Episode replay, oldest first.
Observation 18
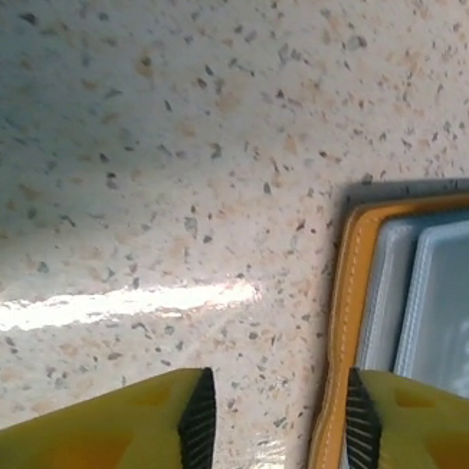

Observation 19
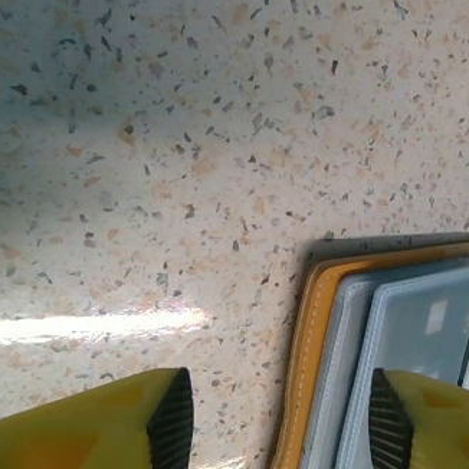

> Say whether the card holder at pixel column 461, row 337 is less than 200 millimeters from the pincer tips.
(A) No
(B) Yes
B
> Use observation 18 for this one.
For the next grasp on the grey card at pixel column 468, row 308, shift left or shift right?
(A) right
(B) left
A
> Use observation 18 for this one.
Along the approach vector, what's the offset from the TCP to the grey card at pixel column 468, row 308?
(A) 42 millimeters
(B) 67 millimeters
B
